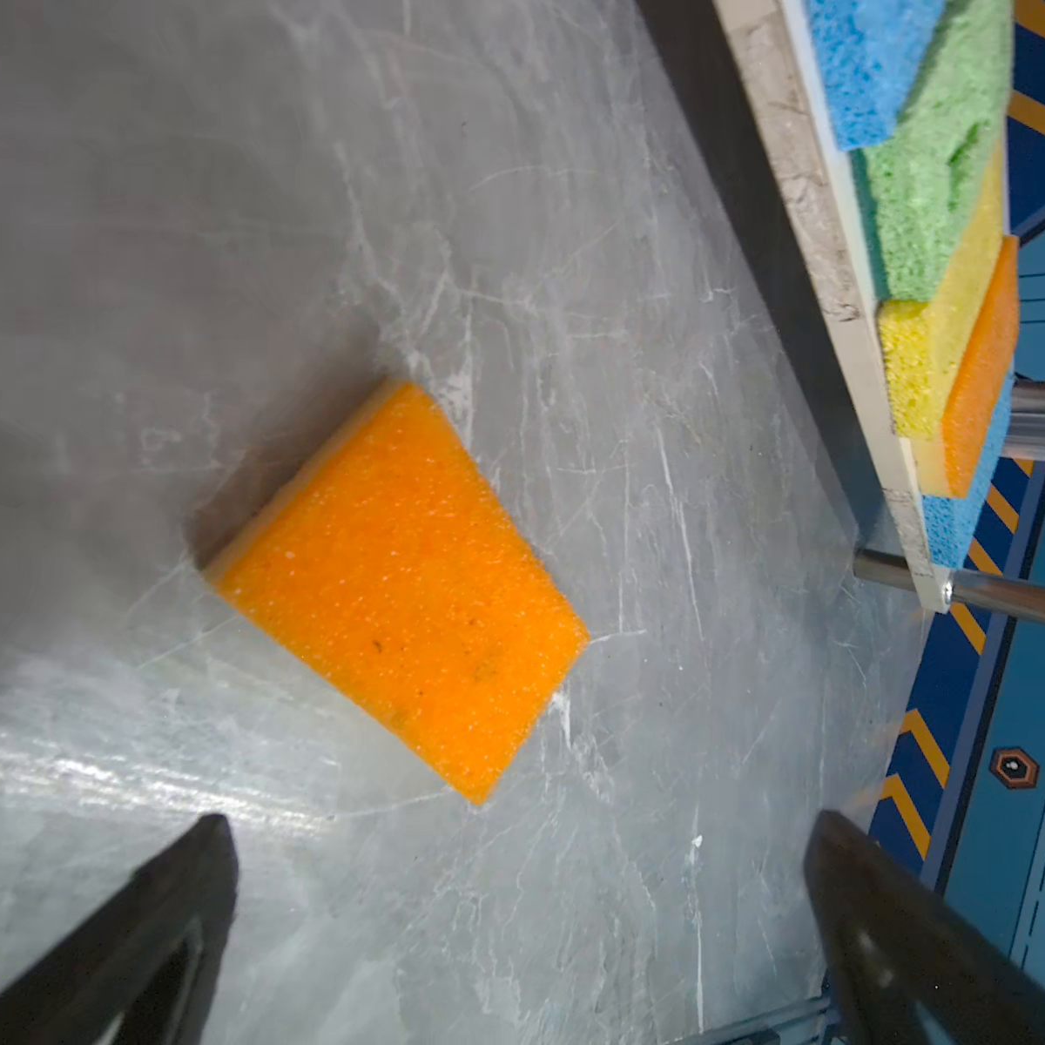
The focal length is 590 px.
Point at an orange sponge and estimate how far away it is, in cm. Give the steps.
Position in the image: (385, 571)
Endpoints: (341, 689), (501, 506)
Apparent size = √((501 − 341)² + (689 − 506)²) = 243 px
Actual size ≈ 6.5 cm
Distance from the camera = focal length × actual size / apparent size = 590 × 6.5 / 243 = 15.8 cm
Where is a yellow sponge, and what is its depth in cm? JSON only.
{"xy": [925, 328], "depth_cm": 23.0}
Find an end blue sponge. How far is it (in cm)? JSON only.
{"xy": [867, 84], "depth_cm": 17.2}
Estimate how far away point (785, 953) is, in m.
0.538
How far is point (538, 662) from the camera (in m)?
0.201
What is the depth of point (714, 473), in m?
0.301
